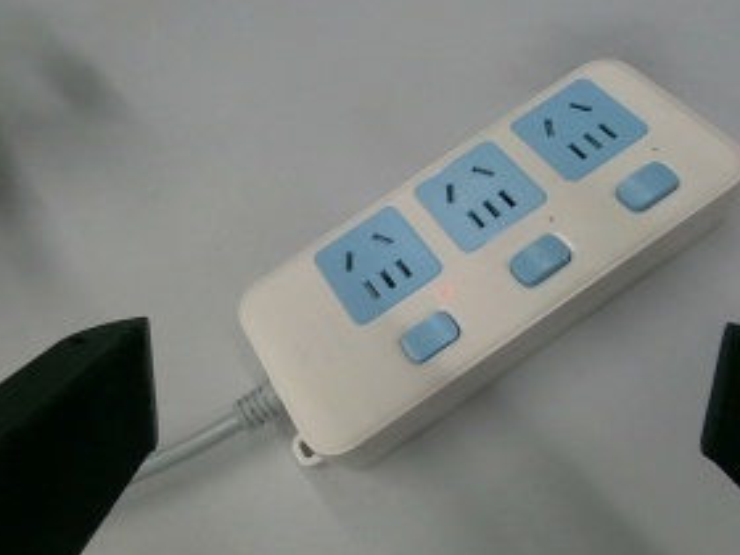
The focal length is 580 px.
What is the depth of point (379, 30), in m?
0.288
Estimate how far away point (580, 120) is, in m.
0.199
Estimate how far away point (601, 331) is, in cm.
19.5
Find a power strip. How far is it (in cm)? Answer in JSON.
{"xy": [553, 207], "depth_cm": 18.7}
